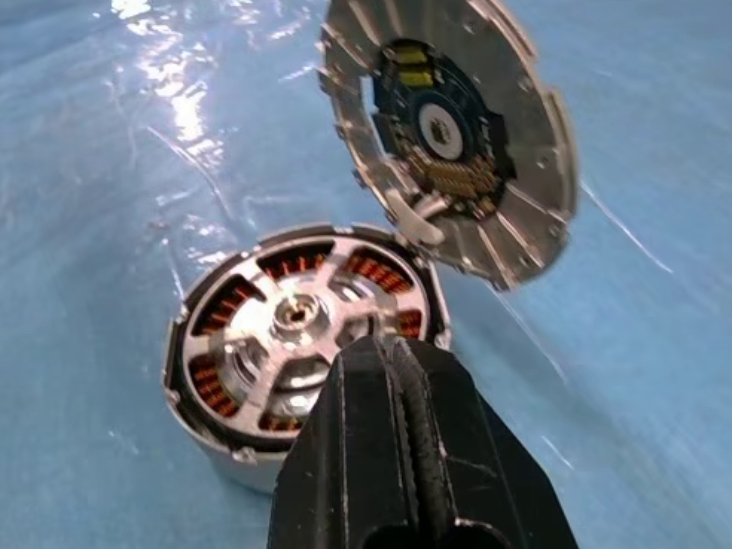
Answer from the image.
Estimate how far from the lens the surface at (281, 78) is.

Approx. 403mm.

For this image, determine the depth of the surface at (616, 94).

Approx. 336mm.

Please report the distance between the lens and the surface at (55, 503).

Approx. 200mm.

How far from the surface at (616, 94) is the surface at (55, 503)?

Approx. 336mm.

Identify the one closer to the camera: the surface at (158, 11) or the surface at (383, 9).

The surface at (383, 9).

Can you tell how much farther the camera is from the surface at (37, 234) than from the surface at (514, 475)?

Approx. 251mm.

